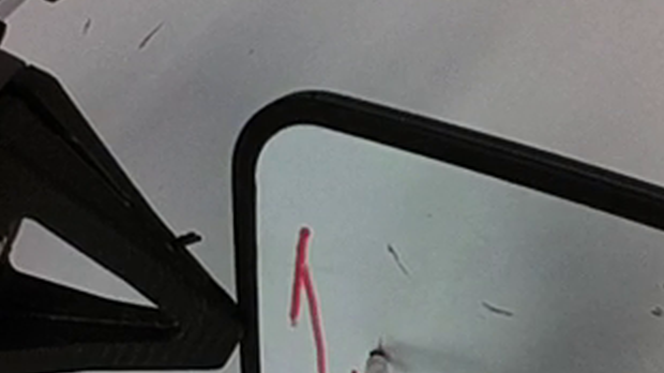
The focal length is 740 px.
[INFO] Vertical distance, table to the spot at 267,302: 17 cm.
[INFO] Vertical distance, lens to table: 31 cm.
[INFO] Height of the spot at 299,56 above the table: 0 cm.
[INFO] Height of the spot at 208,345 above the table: 16 cm.
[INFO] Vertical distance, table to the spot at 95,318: 17 cm.
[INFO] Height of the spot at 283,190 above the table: 19 cm.
